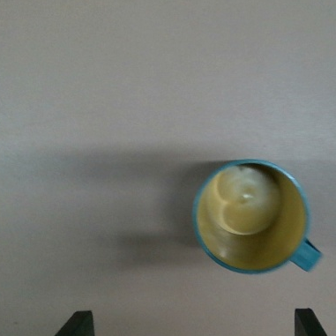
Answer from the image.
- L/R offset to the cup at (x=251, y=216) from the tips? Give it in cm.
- Probably 4.5 centimeters right.
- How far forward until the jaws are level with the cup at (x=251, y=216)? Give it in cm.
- 17.3 centimeters in the pointing direction.
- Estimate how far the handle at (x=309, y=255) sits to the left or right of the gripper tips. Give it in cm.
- It comes to 8.3 centimeters right.
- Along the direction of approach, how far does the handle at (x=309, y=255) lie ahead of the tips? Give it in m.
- 0.102 meters more.
